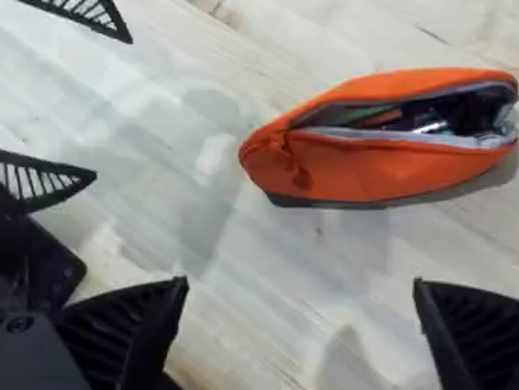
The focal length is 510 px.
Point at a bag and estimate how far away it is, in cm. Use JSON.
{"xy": [380, 138], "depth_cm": 38.6}
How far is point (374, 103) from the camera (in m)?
0.387
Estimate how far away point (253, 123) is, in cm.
50.7
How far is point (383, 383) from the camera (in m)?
0.443
